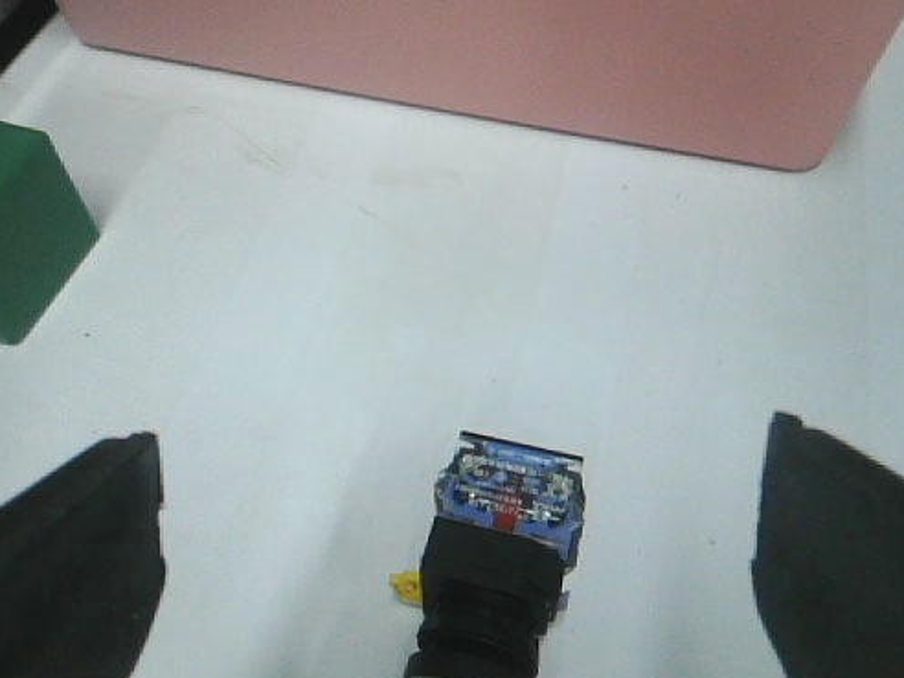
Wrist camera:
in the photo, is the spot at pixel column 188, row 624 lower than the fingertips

yes

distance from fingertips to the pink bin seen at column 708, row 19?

about 0.207 metres

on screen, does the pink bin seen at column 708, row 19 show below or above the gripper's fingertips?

above

